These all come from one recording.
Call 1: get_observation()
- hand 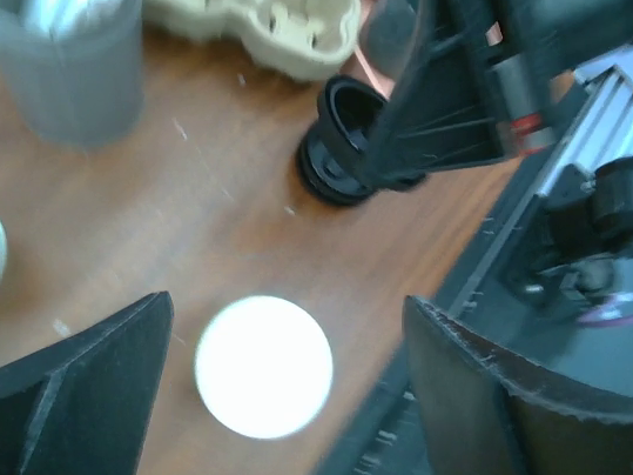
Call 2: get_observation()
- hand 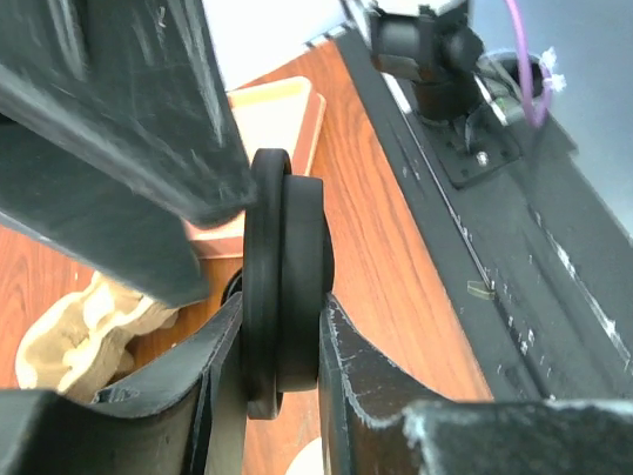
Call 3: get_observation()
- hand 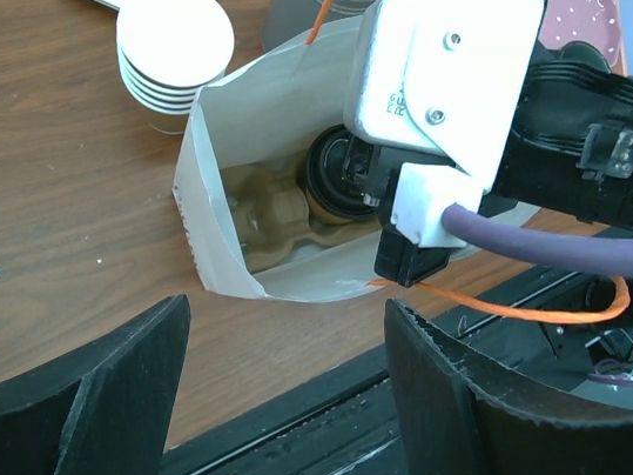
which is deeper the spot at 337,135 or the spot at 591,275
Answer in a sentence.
The spot at 591,275 is deeper.

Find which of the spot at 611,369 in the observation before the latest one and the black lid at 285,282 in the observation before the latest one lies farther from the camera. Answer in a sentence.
The spot at 611,369 in the observation before the latest one is deeper.

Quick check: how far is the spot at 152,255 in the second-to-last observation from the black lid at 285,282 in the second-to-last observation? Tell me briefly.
Just about 4.0 centimetres.

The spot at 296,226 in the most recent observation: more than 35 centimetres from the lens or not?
yes

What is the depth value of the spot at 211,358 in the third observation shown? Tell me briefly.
Roughly 46.4 centimetres.

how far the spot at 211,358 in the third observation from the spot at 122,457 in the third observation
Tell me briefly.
Around 38.5 centimetres.

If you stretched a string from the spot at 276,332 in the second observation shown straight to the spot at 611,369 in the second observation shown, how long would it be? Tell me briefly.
Roughly 31.7 centimetres in a straight line.

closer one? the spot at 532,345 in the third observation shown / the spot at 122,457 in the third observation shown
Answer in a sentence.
The spot at 122,457 in the third observation shown is the nearer one.

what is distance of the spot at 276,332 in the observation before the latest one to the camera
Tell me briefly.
Maybe 11.5 centimetres.

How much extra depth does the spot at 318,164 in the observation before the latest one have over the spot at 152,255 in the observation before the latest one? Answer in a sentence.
The spot at 318,164 in the observation before the latest one is 41.7 centimetres farther back.

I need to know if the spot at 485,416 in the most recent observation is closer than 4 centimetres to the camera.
no

